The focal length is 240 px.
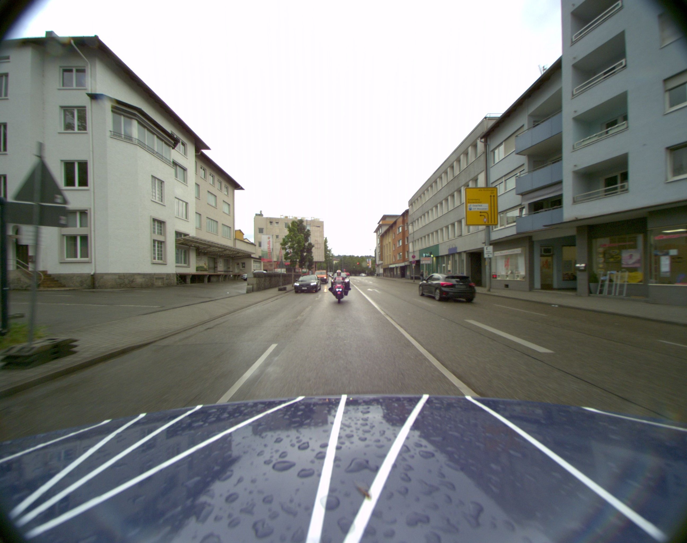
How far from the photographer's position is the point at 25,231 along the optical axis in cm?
391

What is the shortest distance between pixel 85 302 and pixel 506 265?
2653cm

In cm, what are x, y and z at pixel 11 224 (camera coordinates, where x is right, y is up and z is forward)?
(-540, 80, 390)

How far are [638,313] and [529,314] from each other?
3.82m

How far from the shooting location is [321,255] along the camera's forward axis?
213 feet

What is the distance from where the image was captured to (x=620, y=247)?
1371 centimetres

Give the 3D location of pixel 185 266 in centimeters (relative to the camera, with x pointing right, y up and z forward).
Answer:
(-1843, 86, 2787)

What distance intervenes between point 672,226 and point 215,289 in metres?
26.7

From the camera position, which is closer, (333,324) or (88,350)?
(88,350)

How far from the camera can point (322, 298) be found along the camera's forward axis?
51.4 ft

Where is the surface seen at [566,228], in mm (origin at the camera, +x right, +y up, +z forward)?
(12356, 2563, 13483)

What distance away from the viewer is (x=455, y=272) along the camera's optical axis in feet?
91.2

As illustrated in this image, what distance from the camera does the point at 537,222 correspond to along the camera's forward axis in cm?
1512

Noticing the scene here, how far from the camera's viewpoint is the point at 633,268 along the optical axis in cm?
1351

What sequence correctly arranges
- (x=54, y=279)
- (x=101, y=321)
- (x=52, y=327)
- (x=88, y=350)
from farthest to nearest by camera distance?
(x=54, y=279) > (x=101, y=321) > (x=52, y=327) > (x=88, y=350)

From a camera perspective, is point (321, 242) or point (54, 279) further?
point (321, 242)

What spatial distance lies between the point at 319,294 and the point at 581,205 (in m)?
16.1

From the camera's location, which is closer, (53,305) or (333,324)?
(333,324)

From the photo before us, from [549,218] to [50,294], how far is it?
30314 millimetres

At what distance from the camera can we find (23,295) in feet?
12.6

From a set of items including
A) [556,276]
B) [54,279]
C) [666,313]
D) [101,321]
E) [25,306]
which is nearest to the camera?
[25,306]

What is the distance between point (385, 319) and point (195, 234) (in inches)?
1198

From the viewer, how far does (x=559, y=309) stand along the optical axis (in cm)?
1052
